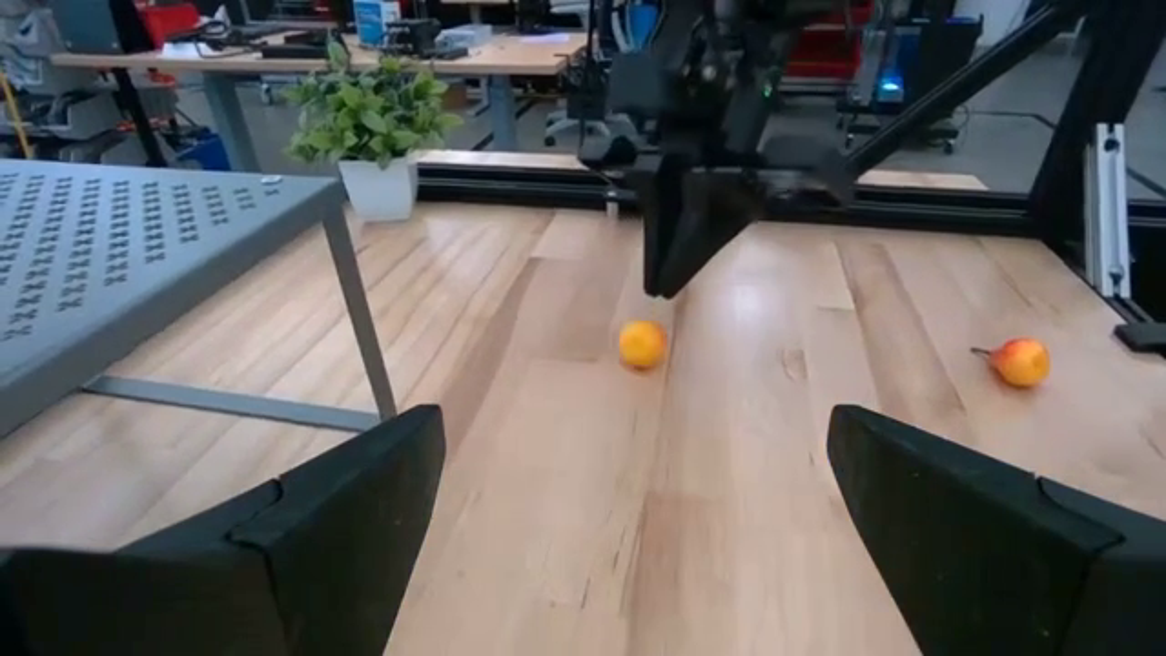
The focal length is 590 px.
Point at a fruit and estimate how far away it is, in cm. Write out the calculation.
Location: (1017, 358)
Edge pixels: (1008, 342), (1020, 388)
Size in the image = √((1020 − 1008)² + (388 − 342)²) = 48 px
Real size ≈ 3.0 cm
Distance from the camera = focal length × real size ÷ size in the image = 590 × 3.0 ÷ 48 = 36.9 cm
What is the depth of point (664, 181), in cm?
36.4
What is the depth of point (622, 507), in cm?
30.6
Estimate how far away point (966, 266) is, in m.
0.521
